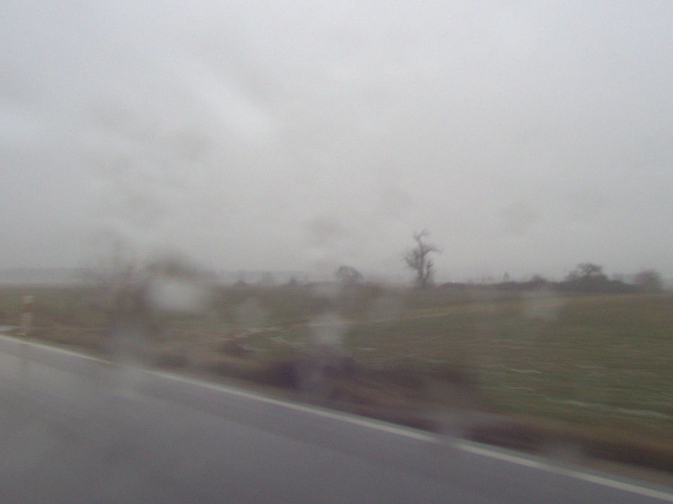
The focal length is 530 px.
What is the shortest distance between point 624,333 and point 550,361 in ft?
36.0

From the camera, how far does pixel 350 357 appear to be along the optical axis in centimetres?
1818

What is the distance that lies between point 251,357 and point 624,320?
26.4m

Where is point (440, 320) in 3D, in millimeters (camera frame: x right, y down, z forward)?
(6572, 4196, 33158)

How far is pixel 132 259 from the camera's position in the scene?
21.0 metres

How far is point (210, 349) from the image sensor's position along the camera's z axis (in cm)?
1987

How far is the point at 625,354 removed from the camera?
58.1 feet

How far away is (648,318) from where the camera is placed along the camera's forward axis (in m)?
36.1

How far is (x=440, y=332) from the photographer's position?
83.6 feet

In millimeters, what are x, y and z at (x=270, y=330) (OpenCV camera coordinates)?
(-3251, 3780, 26331)

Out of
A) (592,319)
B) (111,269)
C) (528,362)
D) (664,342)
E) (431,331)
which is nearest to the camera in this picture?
(528,362)

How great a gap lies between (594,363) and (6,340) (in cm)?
1631

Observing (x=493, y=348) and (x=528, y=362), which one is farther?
(x=493, y=348)

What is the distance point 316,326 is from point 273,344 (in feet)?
25.4

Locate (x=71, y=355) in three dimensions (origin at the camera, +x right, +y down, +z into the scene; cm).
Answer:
(-549, 210, 1131)

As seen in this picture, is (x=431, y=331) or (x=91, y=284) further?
(x=431, y=331)

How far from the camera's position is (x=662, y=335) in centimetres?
2378

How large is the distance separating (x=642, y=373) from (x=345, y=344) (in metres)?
10.8

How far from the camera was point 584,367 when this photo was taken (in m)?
15.0

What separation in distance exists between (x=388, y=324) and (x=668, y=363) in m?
16.3

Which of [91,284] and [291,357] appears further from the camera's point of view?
[91,284]

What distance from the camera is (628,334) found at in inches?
973

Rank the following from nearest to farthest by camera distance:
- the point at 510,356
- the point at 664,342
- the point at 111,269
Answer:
the point at 510,356
the point at 111,269
the point at 664,342
